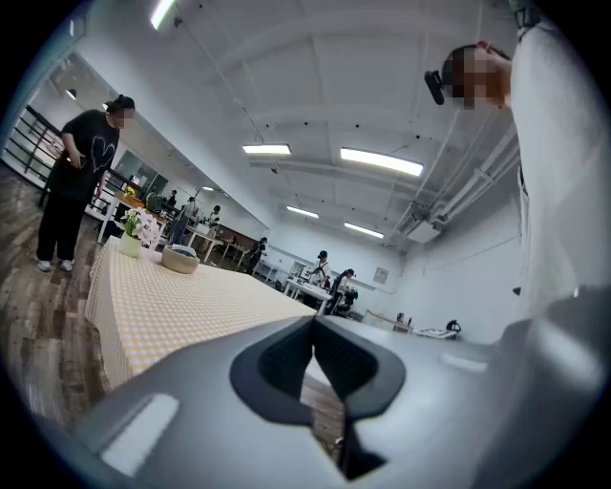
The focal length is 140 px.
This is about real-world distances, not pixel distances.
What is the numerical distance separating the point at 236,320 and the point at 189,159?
3.770 metres

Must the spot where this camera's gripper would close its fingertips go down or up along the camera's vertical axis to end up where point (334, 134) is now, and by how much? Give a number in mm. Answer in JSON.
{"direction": "up", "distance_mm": 2218}

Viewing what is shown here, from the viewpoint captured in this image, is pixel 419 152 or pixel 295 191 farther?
pixel 295 191

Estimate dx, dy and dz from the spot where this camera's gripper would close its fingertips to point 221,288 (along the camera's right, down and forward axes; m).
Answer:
(-0.471, 0.180, 0.572)

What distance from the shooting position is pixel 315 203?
188.73 inches

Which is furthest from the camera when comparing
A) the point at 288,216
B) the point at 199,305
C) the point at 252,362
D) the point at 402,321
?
the point at 288,216

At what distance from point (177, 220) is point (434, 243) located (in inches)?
241.83

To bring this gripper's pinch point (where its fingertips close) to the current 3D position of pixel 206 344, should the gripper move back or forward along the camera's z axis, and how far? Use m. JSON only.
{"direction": "back", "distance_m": 0.055}

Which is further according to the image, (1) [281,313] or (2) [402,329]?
(2) [402,329]

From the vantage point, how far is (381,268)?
4.872 m

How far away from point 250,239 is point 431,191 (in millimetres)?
5442

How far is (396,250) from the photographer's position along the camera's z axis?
16.285ft

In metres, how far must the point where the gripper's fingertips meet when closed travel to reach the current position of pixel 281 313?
0.761

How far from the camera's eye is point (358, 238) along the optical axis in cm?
519.6

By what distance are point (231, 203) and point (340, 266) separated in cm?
455.7

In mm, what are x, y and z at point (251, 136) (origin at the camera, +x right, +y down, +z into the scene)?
(-1375, -2658, 2881)

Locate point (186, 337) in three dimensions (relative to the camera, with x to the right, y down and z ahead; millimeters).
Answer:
(-288, 220, 246)

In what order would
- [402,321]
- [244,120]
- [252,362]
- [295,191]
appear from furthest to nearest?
1. [295,191]
2. [402,321]
3. [244,120]
4. [252,362]

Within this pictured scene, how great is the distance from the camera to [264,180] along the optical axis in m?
4.472

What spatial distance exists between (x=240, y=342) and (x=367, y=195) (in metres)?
3.954

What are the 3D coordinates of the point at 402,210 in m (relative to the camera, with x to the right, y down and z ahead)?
(2.461, -0.905, 3.322)

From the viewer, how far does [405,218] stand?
10.428 ft

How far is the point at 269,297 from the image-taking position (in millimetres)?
990

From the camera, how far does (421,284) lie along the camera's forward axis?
303.9 cm

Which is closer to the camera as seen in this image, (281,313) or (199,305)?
(199,305)

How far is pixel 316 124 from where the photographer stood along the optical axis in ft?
7.574

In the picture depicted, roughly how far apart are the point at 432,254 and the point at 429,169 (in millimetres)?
2128
